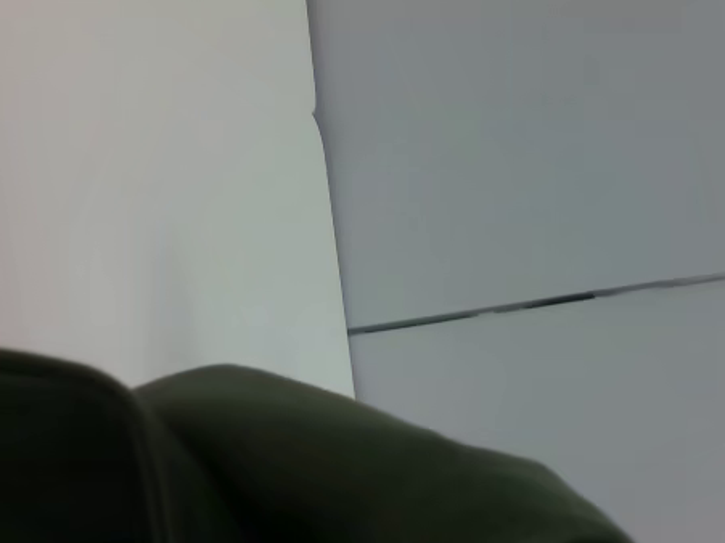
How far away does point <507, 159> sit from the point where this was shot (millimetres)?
Estimated at 771 millimetres.
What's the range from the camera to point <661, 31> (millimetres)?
747 millimetres.
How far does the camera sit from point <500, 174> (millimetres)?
I'd say 771 millimetres.
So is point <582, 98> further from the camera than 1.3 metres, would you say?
no
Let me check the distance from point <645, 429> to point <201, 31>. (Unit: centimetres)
It comes to 42.0 centimetres.
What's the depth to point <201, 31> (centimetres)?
It's 58.7 centimetres away.
